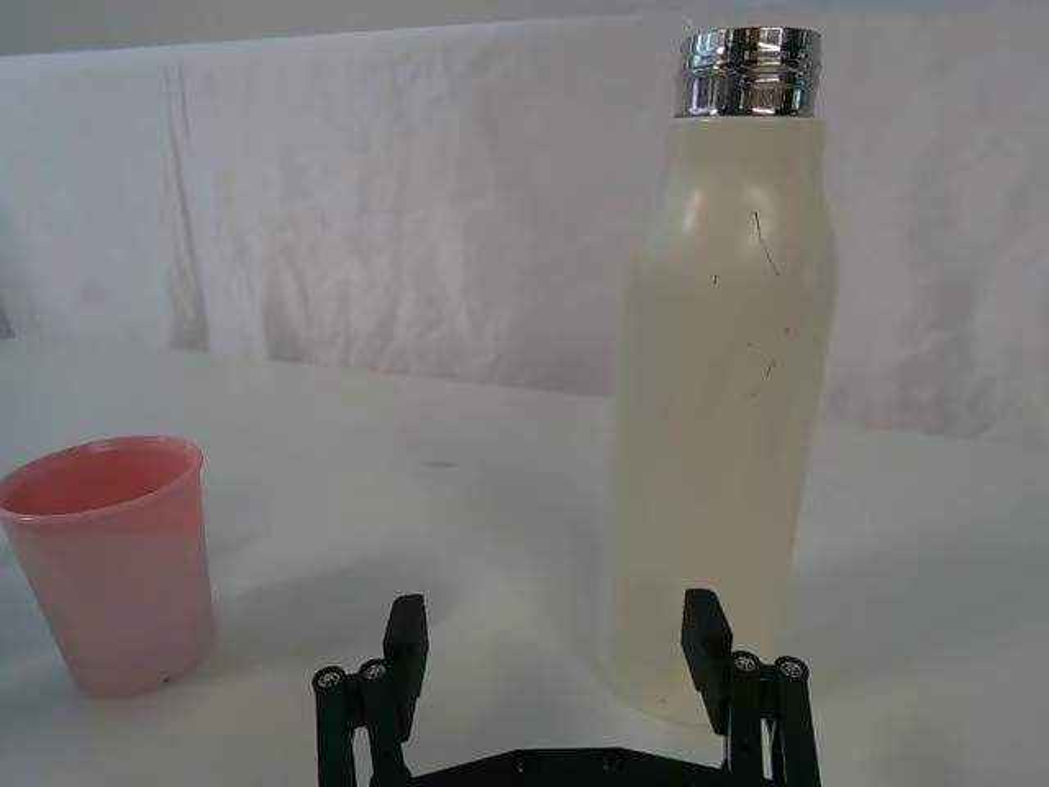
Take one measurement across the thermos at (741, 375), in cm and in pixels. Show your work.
Actual size ≈ 5.9 cm
Opposite edges: (620, 356), (820, 388)
Size in the image = sqrt((820 - 620)^2 + (388 - 356)^2) = 203 px
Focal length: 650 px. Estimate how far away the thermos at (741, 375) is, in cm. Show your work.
Distance = focal length * actual size / size in the image = 650 * 5.9 / 203 = 18.9 cm
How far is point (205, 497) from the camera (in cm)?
39.8
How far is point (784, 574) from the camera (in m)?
0.21
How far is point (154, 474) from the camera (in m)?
0.27
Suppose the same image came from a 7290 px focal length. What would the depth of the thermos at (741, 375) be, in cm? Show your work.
Distance = focal length * actual size / size in the image = 7290 * 5.9 / 203 = 211.9 cm
